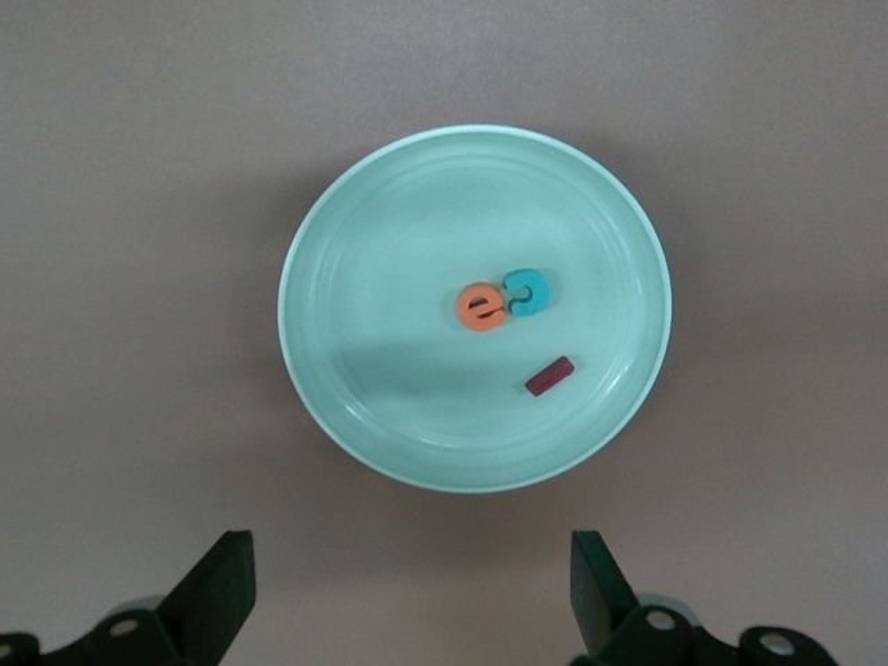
Prompt: A snug case is made for the orange letter at (479,304) and another for the green plate at (448,208). Which case should the gripper reach for to store the orange letter at (479,304), the smaller box or the bigger box?
Response: The smaller box

Prompt: If both sat the same distance from one lamp, which of the orange letter at (479,304) or the green plate at (448,208) would cast the smaller shadow?
Response: The orange letter

